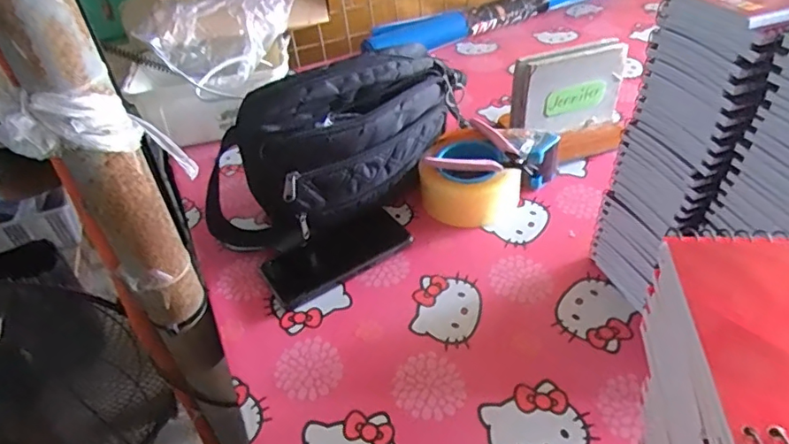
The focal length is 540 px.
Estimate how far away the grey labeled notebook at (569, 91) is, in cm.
74.4
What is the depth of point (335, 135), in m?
0.586
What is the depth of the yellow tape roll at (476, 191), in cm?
66.2
